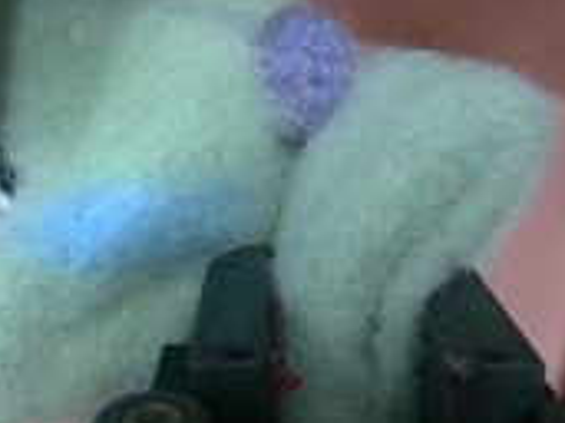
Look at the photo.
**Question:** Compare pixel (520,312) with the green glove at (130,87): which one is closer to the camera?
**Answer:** the green glove at (130,87)

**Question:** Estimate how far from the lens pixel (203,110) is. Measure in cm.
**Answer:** 8.9 cm

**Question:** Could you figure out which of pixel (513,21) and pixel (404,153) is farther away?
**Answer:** pixel (513,21)

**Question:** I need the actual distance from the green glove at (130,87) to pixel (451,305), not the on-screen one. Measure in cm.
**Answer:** 4.7 cm

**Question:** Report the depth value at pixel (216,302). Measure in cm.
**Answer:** 8.3 cm

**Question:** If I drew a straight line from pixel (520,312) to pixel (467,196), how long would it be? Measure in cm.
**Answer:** 7.1 cm

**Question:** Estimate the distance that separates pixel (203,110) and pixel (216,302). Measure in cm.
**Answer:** 2.4 cm

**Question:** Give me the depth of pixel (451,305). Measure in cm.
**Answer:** 8.3 cm

